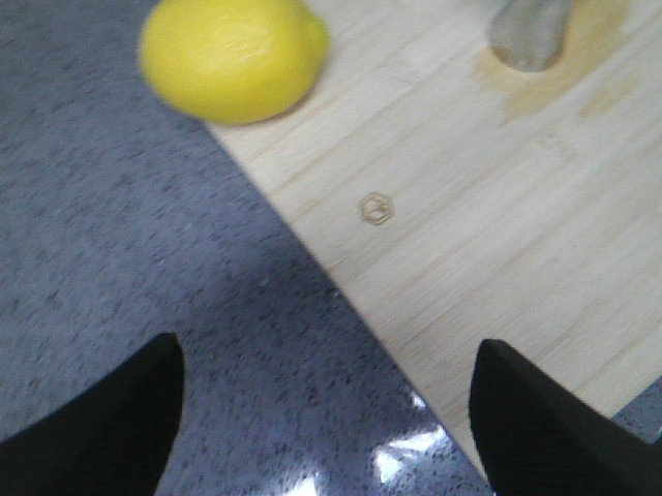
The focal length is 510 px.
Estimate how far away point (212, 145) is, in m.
0.286
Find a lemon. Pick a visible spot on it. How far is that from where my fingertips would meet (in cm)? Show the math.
Where the fingertips would meet: at (329, 372), depth ~ 11.6 cm
Lemon: at (229, 61), depth ~ 21.4 cm
Ahead = object depth - fingertip depth = 21.4 - 11.6 = 9.8 cm
Right of the fingertips ~ -4.2 cm
Down from the fingertips ~ -10.2 cm
Distance = sqrt(ahead**2 + right**2 + down**2) = sqrt(9.8**2 + (-4.2)**2 + (-10.2)**2) = 14.8 cm
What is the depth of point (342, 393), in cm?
25.2
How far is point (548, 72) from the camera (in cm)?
26.8
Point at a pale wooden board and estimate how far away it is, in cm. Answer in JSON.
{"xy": [520, 238], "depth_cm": 25.0}
